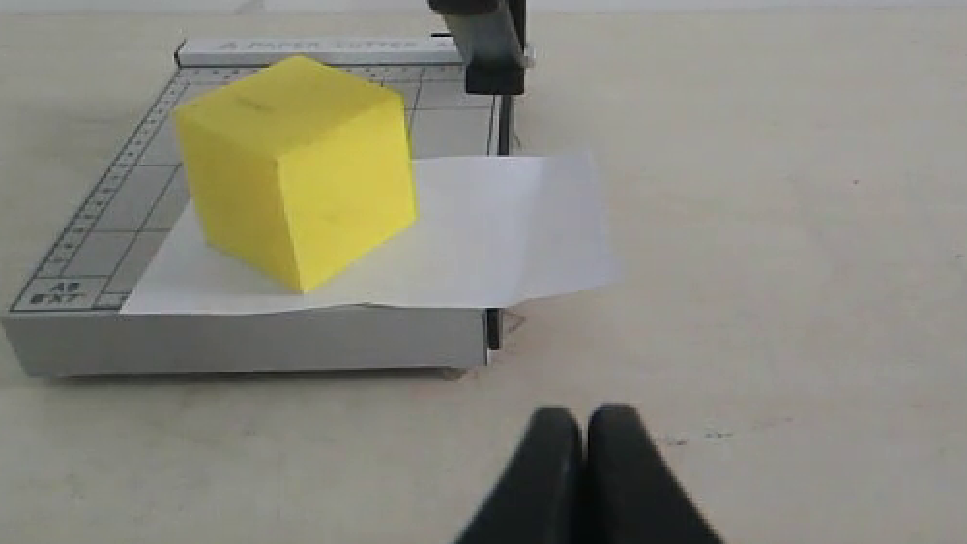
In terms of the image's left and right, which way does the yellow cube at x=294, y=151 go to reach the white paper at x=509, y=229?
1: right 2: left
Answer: 1
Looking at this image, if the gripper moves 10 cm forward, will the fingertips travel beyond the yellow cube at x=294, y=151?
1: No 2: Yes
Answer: 1
